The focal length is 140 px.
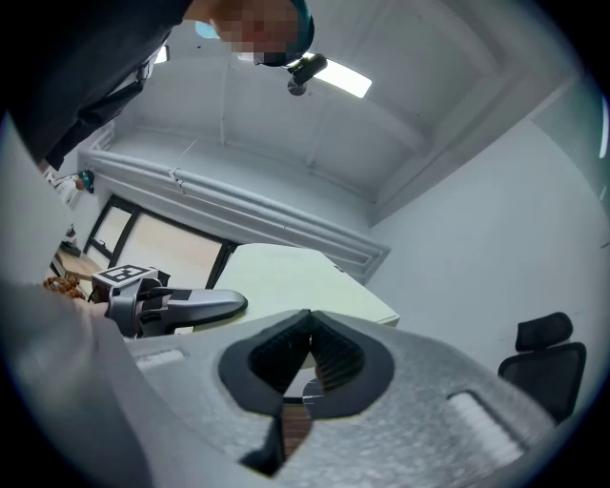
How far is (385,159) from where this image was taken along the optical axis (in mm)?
1970

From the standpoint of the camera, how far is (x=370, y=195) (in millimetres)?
2576

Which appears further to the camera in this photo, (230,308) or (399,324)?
(399,324)

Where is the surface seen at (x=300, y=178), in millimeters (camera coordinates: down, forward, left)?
(-1028, 2242, 116)

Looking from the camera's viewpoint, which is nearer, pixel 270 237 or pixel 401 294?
pixel 401 294

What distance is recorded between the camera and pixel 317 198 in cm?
219.6

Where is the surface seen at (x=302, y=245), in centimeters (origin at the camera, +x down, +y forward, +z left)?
(5.2, 194.6, 7.0)

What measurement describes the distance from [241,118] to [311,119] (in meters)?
1.116

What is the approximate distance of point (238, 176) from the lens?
1.918 m

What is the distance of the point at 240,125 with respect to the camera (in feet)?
6.081

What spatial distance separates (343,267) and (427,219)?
1240 mm

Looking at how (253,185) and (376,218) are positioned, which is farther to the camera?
(376,218)

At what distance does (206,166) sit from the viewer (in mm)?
1814

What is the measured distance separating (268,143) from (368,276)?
266.3 cm

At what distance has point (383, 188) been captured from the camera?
237.8 centimetres

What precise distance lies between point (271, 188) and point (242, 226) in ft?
2.310

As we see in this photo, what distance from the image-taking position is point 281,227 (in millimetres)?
1769

